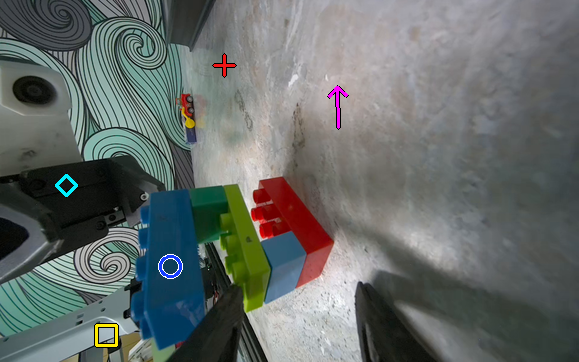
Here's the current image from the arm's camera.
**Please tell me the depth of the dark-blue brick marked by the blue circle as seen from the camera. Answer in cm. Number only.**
8.7

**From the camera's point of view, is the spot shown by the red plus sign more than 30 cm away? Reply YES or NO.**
NO.

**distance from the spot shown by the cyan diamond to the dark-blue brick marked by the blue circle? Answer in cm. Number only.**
16.9

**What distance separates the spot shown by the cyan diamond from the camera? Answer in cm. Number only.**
17.3

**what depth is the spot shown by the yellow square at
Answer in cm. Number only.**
33.7

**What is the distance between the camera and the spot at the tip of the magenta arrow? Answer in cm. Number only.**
8.9

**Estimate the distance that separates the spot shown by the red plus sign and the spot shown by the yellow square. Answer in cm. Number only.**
44.2

